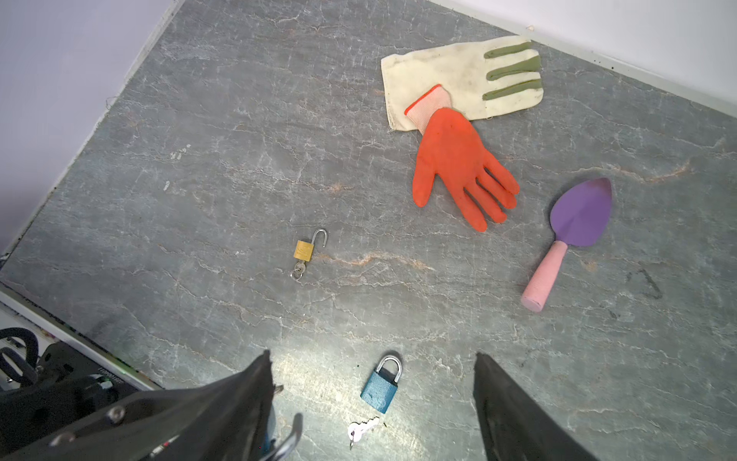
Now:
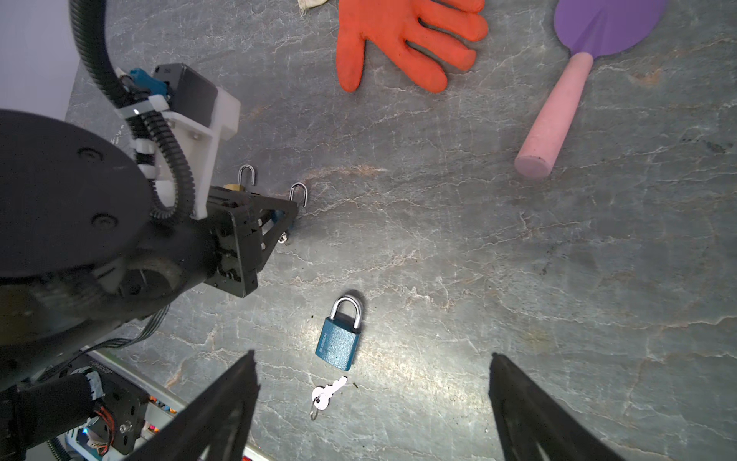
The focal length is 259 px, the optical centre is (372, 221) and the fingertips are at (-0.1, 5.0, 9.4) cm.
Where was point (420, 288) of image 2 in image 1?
[444, 360]
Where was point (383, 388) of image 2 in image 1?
[406, 429]
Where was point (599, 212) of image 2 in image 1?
[555, 335]
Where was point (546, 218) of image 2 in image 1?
[528, 331]
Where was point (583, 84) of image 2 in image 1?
[561, 261]
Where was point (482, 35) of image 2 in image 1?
[512, 206]
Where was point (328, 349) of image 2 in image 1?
[373, 395]
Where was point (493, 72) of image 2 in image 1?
[512, 229]
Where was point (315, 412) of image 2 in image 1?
[349, 443]
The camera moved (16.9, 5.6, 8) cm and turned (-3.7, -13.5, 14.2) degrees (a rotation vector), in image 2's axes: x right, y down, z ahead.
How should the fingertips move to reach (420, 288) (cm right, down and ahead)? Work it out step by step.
In image 1: (444, 360)
Lens distortion: small
Without the rotation = (444, 360) rotated by (3.7, 13.5, -14.2) degrees = (546, 323)
Parallax in x = 546 - 420 = 126 px
Pixels from centre = 546 - 372 = 174 px
Depth = (focal length * move right - pixels from centre * move ahead) / parallax = (259 * 16.9 - 174 * 8) / 126 = (4377.1 - 1392) / 126 = 2985.1 / 126 = 23.7 cm
Right of the camera ~ 4.4 cm
Down from the camera ~ 5.7 cm
From the fingertips = (right, down, depth) - fingertips = (4.4, 5.7, 23.7) - (-0.1, 5.0, 9.4) = (4.5, 0.7, 14.3) cm
Between the fingers? no
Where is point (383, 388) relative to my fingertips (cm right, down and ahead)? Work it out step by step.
In image 1: (406, 429)
Lens distortion: small
Without the rotation = (406, 429) rotated by (3.7, 13.5, -14.2) degrees = (519, 396)
Parallax in x = 519 - 383 = 136 px
Pixels from centre = 519 - 372 = 147 px
Depth = (focal length * move right - pixels from centre * move ahead) / parallax = (259 * 16.9 - 147 * 8) / 136 = (4377.1 - 1176) / 136 = 3201.1 / 136 = 23.5 cm
Right of the camera ~ 1.0 cm
Down from the camera ~ 14.2 cm
From the fingertips = (right, down, depth) - fingertips = (1.0, 14.2, 23.5) - (-0.1, 5.0, 9.4) = (1.1, 9.2, 14.1) cm
Between the fingers? no
